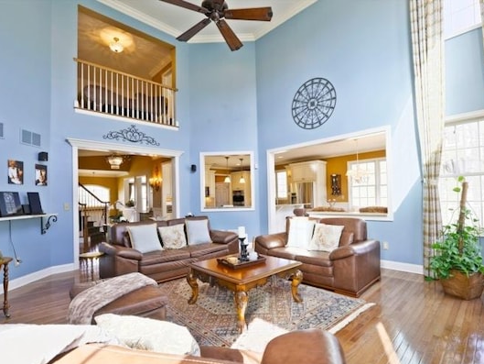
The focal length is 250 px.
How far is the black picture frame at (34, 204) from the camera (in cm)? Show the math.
Edges: (32, 191), (37, 214)
Actual size: about 35.1 cm
Size in the image = sqrt((37 - 32)^2 + (214 - 191)^2) = 24 px
Distance from the camera = focal length * actual size / size in the image = 250 * 35.1 / 24 = 365.6 cm
